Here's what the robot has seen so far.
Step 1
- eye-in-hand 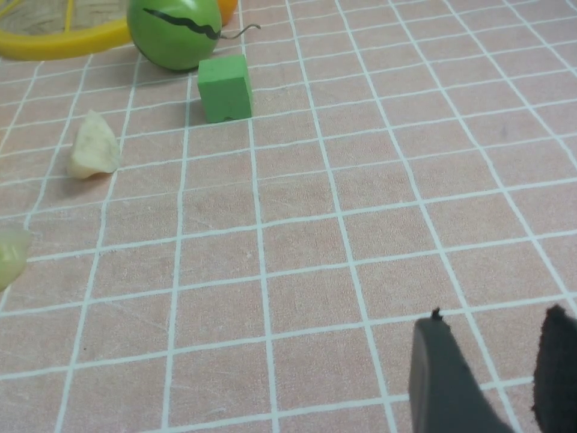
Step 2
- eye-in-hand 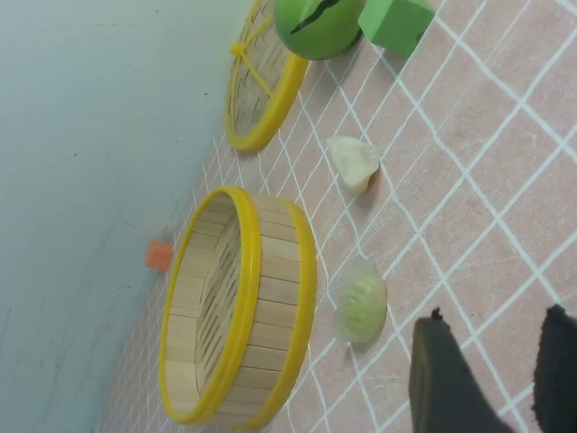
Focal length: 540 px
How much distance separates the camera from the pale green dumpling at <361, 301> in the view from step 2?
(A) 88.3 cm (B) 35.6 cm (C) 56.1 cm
(B) 35.6 cm
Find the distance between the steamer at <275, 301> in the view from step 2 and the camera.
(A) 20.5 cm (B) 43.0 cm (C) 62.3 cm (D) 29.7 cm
(B) 43.0 cm
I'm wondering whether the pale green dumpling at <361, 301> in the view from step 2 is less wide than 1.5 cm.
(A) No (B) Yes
(A) No
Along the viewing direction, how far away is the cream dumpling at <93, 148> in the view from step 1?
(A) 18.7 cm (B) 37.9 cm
(B) 37.9 cm
